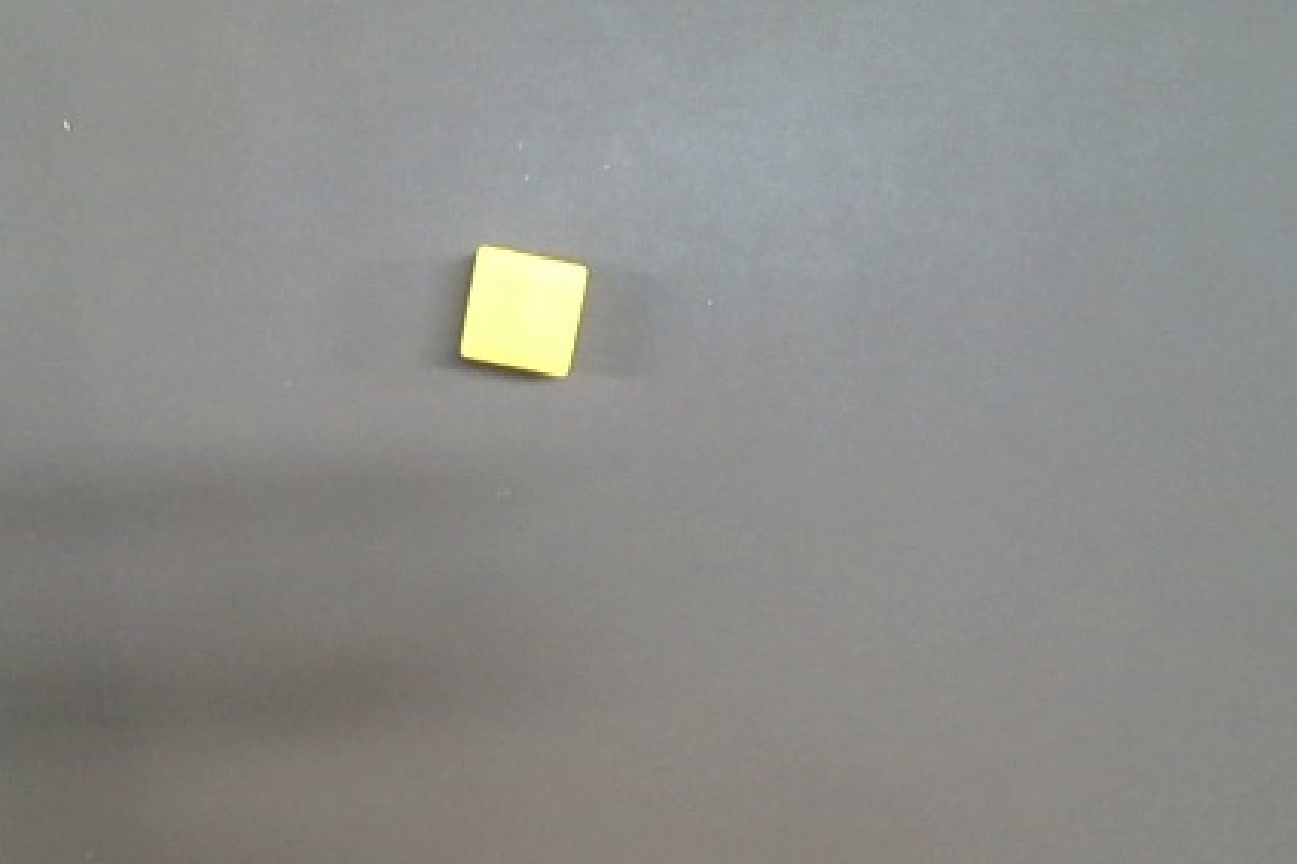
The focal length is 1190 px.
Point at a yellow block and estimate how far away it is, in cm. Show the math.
Pixel: (520, 315)
Endpoints: (512, 369), (533, 255)
Size in the image = sqrt((533 - 512)^2 + (369 - 255)^2) = 116 px
Actual size: about 5.1 cm
Depth = focal length * actual size / size in the image = 1190 * 5.1 / 116 = 52.3 cm
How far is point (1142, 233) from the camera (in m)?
0.568
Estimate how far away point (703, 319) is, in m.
0.577
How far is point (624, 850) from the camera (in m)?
0.641
